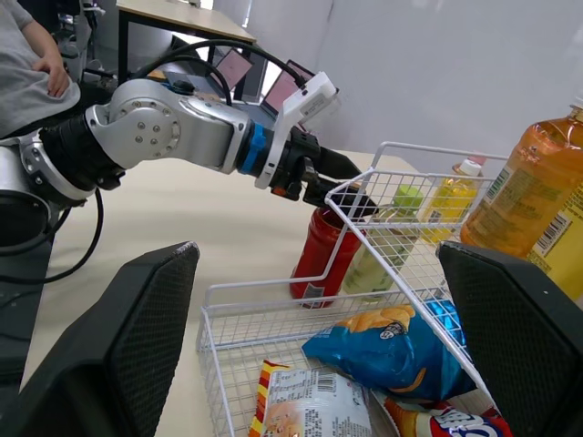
How far would I have to move to get from the spot at pixel x=383, y=325 to the spot at pixel x=410, y=422 in a straight line?
[a] 3.1 inches
[b] 0.3 inches
[c] 1.4 inches
[d] 0.6 inches
Answer:
[a] 3.1 inches
quick q: the spot at pixel x=194, y=159 farther from cam than the spot at pixel x=517, y=387?
[a] Yes
[b] No
Answer:
[a] Yes
Tell me if the spot at pixel x=383, y=325 is farther away than the spot at pixel x=330, y=306.
[a] Yes
[b] No
Answer:
[b] No
What's the length of the vector from the spot at pixel x=330, y=306 to the spot at pixel x=517, y=387?
[a] 4.9 inches
[b] 10.0 inches
[c] 14.2 inches
[d] 7.0 inches
Answer:
[c] 14.2 inches
